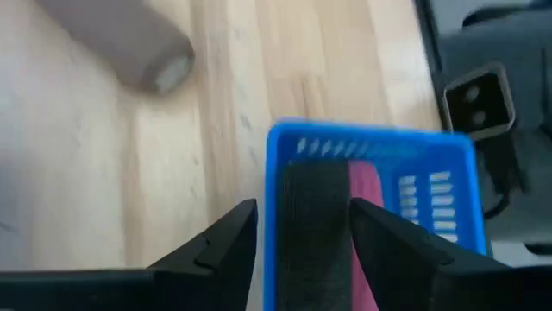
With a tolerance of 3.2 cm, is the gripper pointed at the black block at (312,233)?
yes

